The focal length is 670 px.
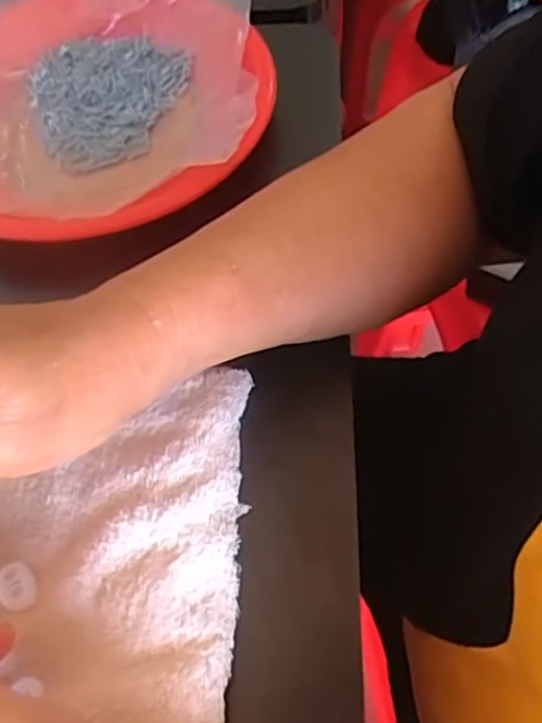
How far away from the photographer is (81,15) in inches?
19.15

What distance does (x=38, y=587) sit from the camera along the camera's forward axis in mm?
257

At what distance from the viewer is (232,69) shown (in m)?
0.442

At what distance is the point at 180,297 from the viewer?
0.253 m

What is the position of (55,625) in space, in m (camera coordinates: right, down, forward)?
(-0.085, 0.105, 0.252)

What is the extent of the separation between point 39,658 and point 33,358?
0.402 ft

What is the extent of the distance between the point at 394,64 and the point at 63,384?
3.423 ft

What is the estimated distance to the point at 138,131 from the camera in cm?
43.2

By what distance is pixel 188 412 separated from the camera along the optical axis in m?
0.297

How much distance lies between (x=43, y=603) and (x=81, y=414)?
0.088 meters

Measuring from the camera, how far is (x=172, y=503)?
0.268 meters

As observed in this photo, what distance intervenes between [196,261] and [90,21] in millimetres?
305

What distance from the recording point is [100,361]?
8.91 inches

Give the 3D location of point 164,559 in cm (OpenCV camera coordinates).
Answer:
(-4.3, 8.0, 25.9)

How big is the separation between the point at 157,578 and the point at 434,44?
0.868 m

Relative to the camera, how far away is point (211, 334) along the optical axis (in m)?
0.262

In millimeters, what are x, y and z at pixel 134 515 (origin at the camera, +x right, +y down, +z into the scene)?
(-57, 65, 269)
